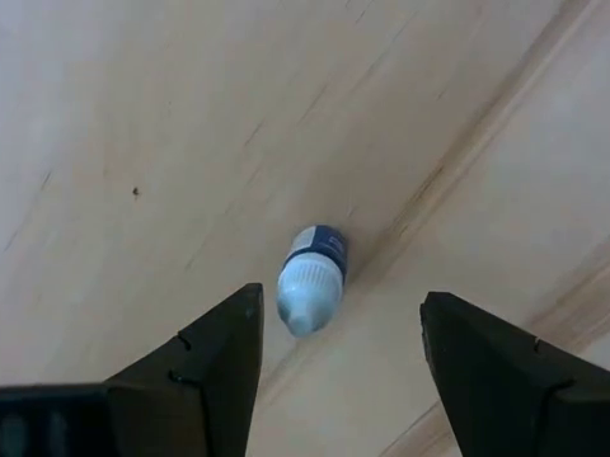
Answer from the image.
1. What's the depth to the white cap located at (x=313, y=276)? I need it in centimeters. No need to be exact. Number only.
10
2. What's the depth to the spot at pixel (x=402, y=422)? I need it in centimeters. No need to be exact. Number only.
15
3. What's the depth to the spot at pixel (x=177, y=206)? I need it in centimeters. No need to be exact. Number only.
14
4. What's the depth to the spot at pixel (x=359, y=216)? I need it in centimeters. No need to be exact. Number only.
13
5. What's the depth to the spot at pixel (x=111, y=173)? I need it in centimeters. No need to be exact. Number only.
14
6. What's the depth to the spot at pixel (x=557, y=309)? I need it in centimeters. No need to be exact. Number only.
13
